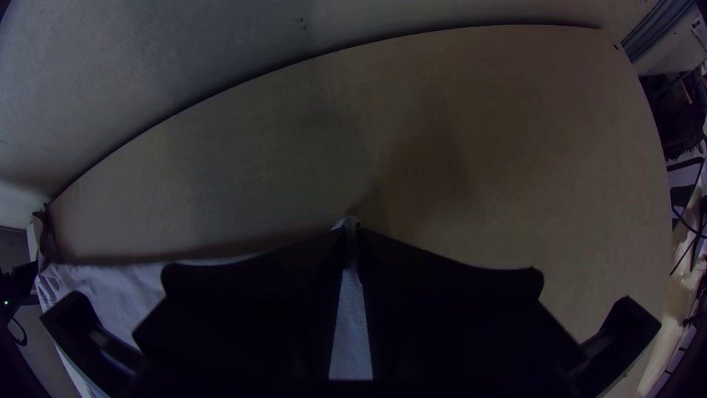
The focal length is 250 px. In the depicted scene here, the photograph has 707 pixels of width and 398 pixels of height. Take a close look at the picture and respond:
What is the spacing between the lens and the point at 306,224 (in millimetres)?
117

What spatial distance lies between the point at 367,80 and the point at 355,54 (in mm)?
19

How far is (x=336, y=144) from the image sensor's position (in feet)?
0.400

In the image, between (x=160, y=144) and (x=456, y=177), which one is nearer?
(x=456, y=177)

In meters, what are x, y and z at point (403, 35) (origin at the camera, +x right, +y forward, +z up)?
(0.032, 0.140, 0.083)

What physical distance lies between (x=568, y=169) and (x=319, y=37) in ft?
0.546

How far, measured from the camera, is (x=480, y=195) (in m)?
0.111

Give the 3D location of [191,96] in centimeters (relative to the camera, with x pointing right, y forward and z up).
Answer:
(-11.2, 14.6, 5.0)

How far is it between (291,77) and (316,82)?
0.015 m

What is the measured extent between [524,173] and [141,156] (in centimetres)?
24.4

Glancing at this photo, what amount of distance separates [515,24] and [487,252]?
15.7cm

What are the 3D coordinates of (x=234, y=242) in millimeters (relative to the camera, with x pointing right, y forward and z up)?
(-61, 118, -39)

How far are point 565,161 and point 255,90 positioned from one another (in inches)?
7.27

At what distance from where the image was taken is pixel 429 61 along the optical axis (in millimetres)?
125

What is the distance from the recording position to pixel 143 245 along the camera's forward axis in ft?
0.406

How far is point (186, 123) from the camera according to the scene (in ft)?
0.442

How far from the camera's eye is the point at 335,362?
97 mm

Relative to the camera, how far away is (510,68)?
121 millimetres

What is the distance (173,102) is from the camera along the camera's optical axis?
0.144 meters

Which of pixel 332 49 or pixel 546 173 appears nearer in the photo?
pixel 546 173
